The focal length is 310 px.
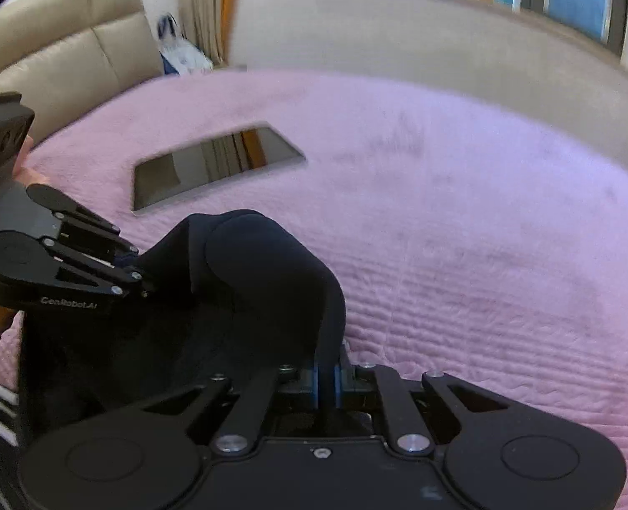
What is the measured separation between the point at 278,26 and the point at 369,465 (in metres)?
1.766

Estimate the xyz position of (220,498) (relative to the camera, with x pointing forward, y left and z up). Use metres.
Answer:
(0.038, 0.016, -0.040)

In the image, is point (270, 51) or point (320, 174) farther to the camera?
point (270, 51)

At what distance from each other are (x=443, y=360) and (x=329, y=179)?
25.2 centimetres

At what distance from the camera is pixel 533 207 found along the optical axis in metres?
0.345

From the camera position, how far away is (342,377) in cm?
9.7

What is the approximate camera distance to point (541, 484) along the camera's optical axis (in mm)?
32

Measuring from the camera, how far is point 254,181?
0.380 metres

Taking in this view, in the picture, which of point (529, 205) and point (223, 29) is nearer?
point (529, 205)

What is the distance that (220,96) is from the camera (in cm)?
68.6

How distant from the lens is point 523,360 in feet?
0.656

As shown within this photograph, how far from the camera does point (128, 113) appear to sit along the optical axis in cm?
70.3

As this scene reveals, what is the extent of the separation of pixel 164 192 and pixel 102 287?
0.807ft

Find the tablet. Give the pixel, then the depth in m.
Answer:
(212,165), 0.415 m

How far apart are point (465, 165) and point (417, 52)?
1155mm

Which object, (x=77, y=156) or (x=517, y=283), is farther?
(x=77, y=156)

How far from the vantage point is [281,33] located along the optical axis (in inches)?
51.78

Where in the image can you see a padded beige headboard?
(70, 61)

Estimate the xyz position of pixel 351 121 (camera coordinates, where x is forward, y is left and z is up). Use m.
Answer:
(0.515, -0.064, 0.238)
